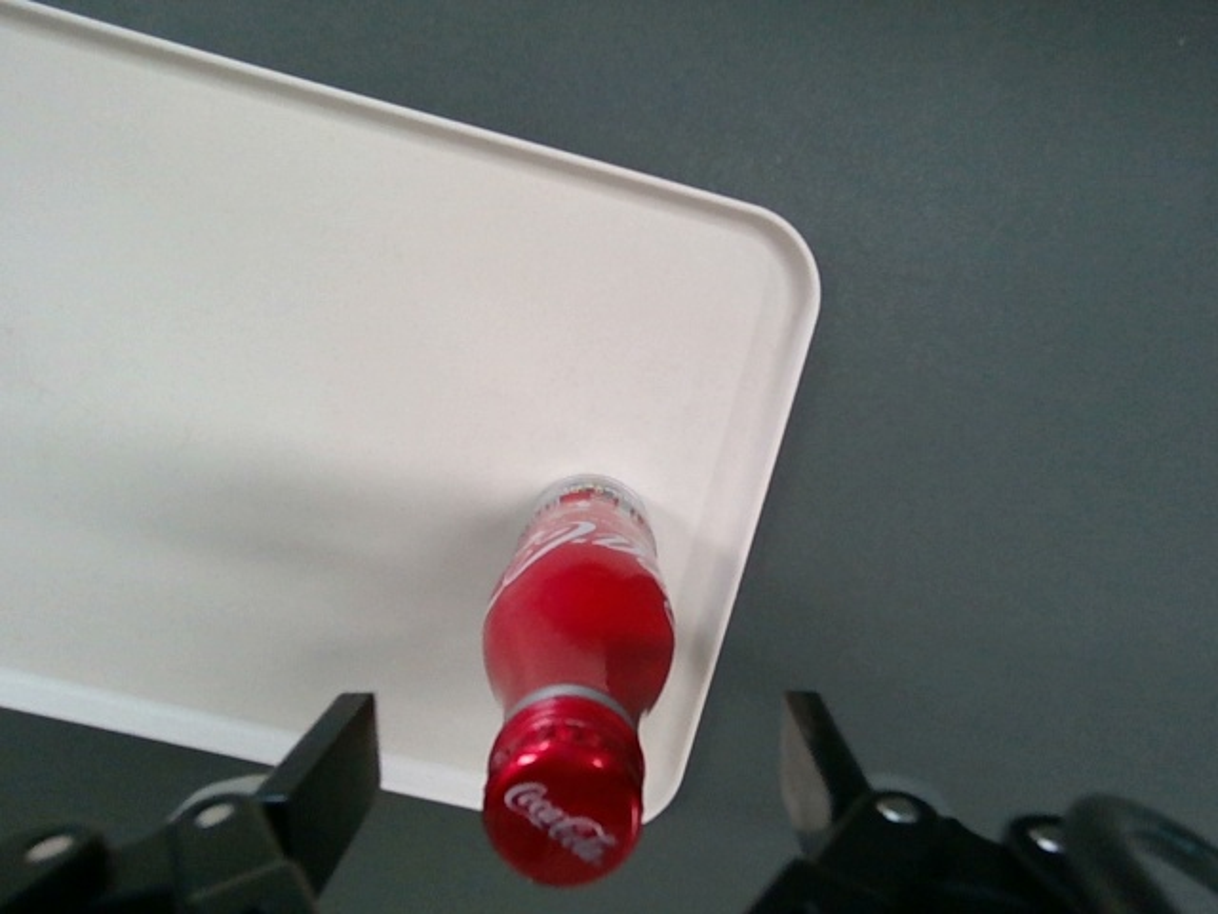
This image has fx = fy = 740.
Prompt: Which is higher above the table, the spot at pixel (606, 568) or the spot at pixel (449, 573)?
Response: the spot at pixel (606, 568)

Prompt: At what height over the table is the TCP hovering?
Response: 14.7 centimeters

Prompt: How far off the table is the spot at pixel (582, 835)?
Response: 16.8 centimeters

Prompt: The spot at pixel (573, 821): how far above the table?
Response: 16.8 centimeters

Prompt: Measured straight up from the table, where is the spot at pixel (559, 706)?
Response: 15.7 centimeters

